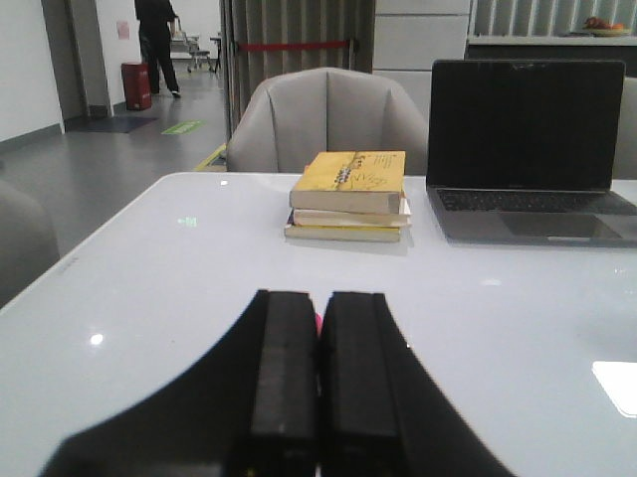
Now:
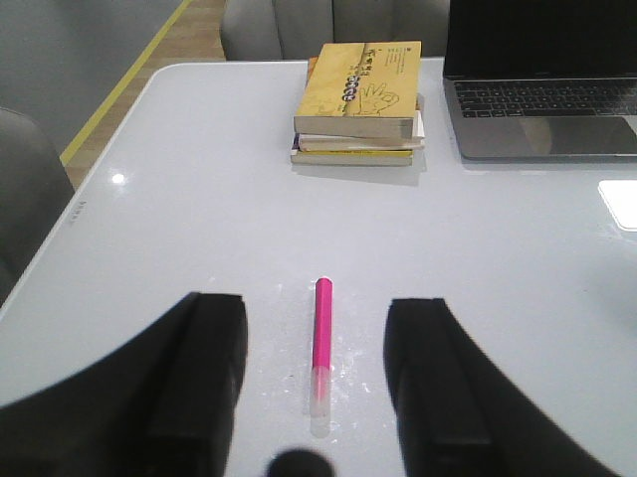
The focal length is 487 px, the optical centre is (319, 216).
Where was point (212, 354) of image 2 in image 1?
on the gripper
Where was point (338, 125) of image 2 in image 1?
[331, 199]
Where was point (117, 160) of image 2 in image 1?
[116, 231]
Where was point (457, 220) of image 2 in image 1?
[445, 281]
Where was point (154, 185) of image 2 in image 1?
[149, 248]
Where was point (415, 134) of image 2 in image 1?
[402, 212]
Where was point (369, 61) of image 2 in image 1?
[360, 161]
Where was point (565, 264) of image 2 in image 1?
[556, 316]
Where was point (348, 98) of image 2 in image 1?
[341, 181]
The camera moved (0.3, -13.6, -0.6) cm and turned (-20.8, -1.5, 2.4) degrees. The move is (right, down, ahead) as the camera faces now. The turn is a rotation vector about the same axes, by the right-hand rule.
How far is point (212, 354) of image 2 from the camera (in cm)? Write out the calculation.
In image 1: it moves with the camera, so can't triangulate
Depth by eye: about 9.2 cm
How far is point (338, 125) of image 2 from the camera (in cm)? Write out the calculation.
In image 1: (331, 199)
Lens distortion: small
Corrected for the turn = (331, 199) rotated by (20.8, 1.5, -2.4) degrees = (341, 10)
Shift in y = 10 - 125 = -115 px
Pixels from centre = 10 - 216 = -206 px
Depth = (focal length * move down - pixels from centre * move ahead) / shift = (487 * (-13.6) - (-206) * (-0.6)) / (-115) = (-6623.2 - 123.6) / (-115) = -6746.8 / (-115) = 58.7 cm
